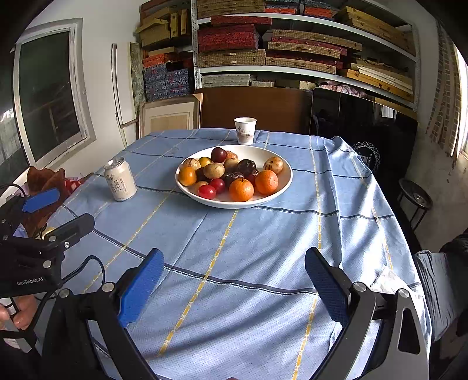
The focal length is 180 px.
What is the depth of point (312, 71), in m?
0.982
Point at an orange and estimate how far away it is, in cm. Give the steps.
Pixel: (241, 189)
Endpoints: (229, 190), (253, 190)
Span in the image = 253 − 229 = 24 px
Actual span ≈ 4.5 cm
Depth = focal length × actual span ÷ span in the image = 180 × 4.5 ÷ 24 = 33.8 cm
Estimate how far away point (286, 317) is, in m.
0.177
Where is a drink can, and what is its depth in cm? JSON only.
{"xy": [117, 173], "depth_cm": 32.5}
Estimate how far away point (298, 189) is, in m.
0.384
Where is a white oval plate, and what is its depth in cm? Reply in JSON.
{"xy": [259, 155], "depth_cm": 47.0}
